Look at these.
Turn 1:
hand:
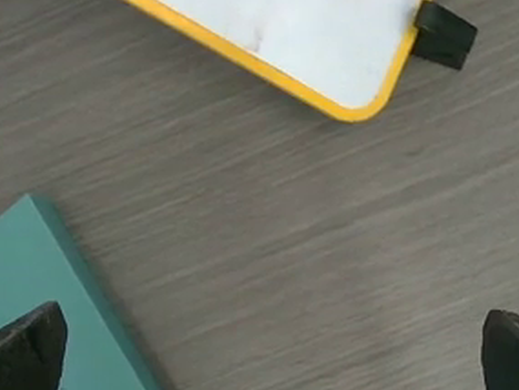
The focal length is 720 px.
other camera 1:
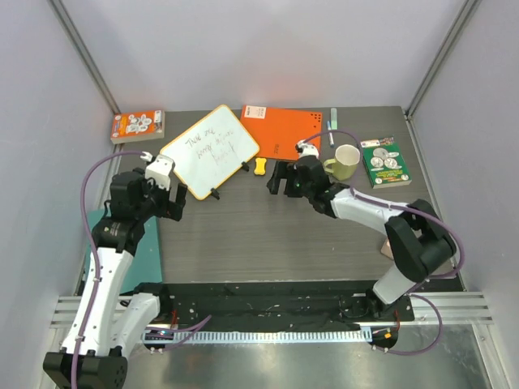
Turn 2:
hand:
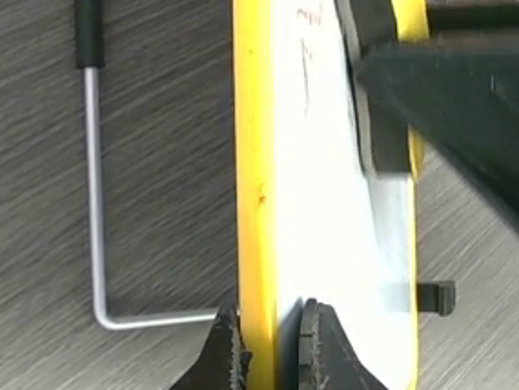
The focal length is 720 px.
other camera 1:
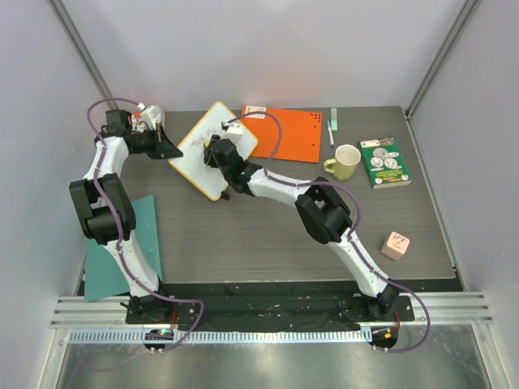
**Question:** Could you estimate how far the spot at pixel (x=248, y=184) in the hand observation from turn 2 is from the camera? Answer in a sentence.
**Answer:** In camera coordinates, the spot at pixel (x=248, y=184) in the hand observation from turn 2 has a depth of 12.9 centimeters.

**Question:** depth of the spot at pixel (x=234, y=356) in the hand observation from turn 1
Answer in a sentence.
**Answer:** From the lens, the spot at pixel (x=234, y=356) in the hand observation from turn 1 is about 34.9 centimeters away.

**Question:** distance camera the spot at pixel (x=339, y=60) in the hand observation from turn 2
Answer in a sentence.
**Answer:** The photo places the spot at pixel (x=339, y=60) in the hand observation from turn 2 at a depth of 18.8 centimeters.

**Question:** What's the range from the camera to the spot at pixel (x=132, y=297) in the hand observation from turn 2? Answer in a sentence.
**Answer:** The camera is separated from the spot at pixel (x=132, y=297) in the hand observation from turn 2 by 27.5 centimeters.

